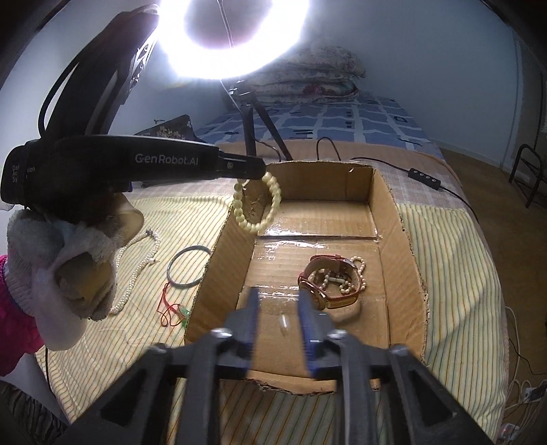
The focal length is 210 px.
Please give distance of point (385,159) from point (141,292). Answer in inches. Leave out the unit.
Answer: 20.2
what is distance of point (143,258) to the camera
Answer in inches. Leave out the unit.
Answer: 11.4
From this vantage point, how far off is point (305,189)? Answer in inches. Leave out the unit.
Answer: 11.9
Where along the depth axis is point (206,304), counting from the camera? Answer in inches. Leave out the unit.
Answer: 6.5
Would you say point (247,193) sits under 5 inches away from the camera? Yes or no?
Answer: no
